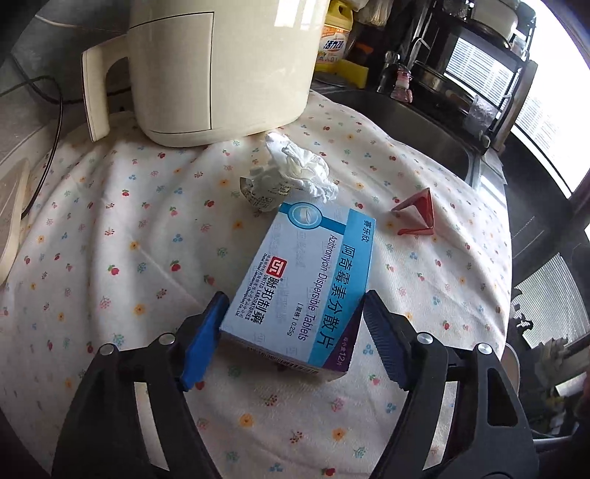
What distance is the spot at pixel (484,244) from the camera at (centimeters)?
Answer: 19 cm
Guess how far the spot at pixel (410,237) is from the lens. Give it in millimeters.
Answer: 178 mm
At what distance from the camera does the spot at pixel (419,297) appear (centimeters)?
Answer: 14 cm
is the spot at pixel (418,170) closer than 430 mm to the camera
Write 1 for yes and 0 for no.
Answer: 1
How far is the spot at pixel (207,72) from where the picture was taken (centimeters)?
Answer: 13 cm
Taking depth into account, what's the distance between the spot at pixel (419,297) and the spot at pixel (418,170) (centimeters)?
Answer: 15 cm
